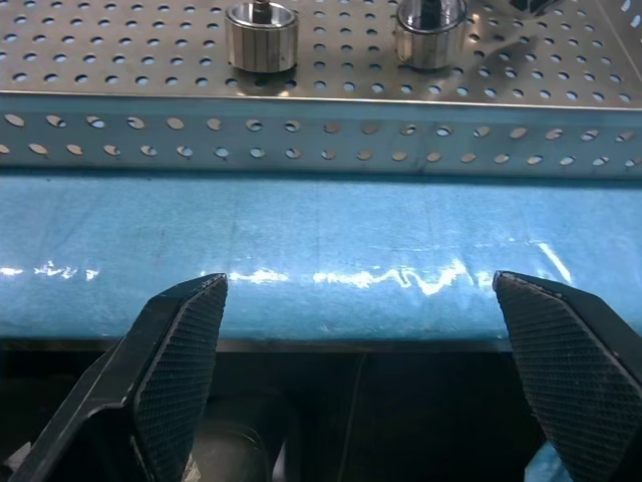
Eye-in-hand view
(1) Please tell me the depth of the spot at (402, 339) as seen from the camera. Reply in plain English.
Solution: The distance from the camera to the spot at (402, 339) is 17.3 centimeters.
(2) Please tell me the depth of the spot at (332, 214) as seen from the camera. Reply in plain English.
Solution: The distance from the camera to the spot at (332, 214) is 19.4 centimeters.
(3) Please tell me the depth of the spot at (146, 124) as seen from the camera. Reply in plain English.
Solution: The distance from the camera to the spot at (146, 124) is 17.6 centimeters.
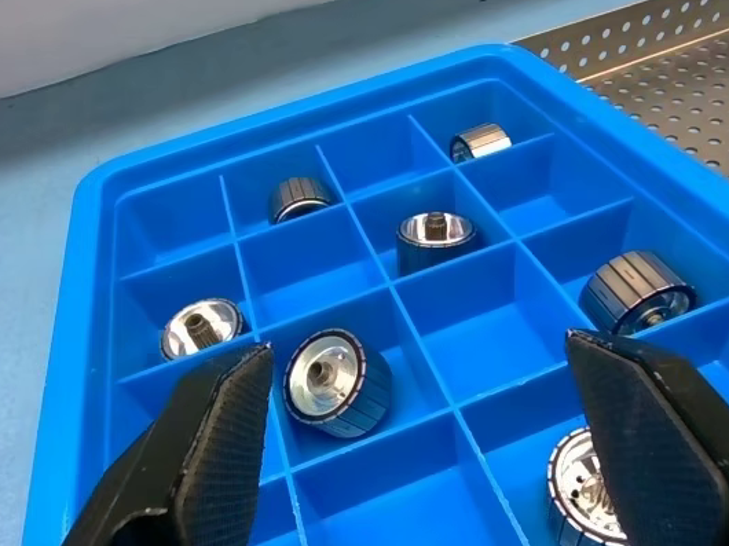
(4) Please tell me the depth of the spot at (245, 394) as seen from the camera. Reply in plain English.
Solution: The distance from the camera to the spot at (245, 394) is 9.0 centimeters.
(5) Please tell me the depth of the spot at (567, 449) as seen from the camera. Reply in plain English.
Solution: The distance from the camera to the spot at (567, 449) is 16.3 centimeters.
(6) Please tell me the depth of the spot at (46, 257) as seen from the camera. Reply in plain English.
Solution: The distance from the camera to the spot at (46, 257) is 32.8 centimeters.
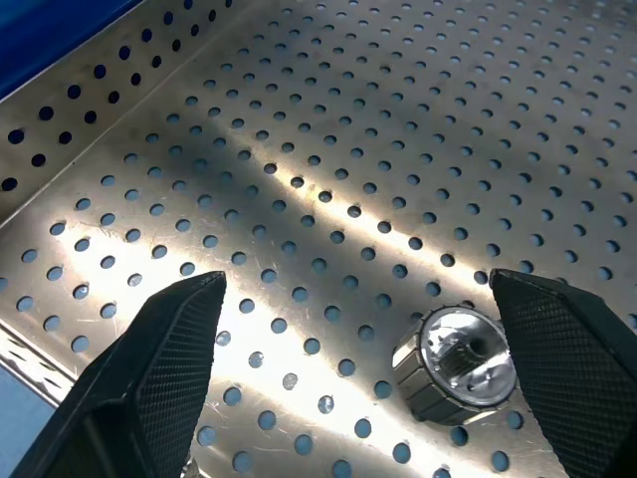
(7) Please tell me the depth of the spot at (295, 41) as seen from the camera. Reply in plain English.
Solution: The distance from the camera to the spot at (295, 41) is 24.1 centimeters.
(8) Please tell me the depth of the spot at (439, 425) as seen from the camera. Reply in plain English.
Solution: The distance from the camera to the spot at (439, 425) is 14.3 centimeters.
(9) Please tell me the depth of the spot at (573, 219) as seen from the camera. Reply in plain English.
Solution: The distance from the camera to the spot at (573, 219) is 19.3 centimeters.
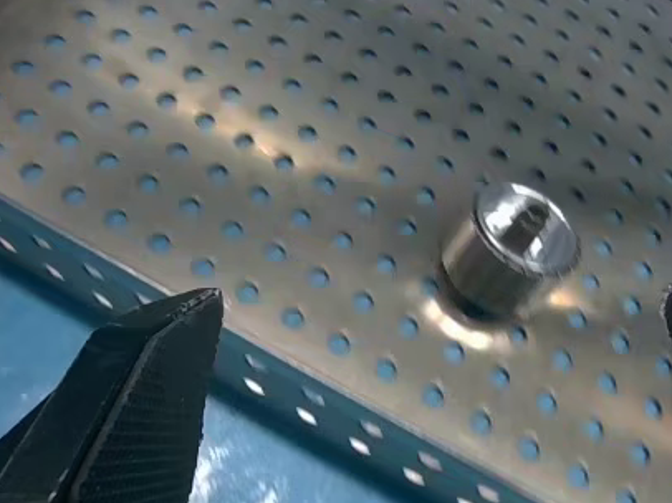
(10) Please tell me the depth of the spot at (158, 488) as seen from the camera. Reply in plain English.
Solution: The distance from the camera to the spot at (158, 488) is 7.7 centimeters.
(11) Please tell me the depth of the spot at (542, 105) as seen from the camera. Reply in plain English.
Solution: The distance from the camera to the spot at (542, 105) is 25.7 centimeters.
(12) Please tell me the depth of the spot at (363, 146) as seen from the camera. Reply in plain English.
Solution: The distance from the camera to the spot at (363, 146) is 23.0 centimeters.
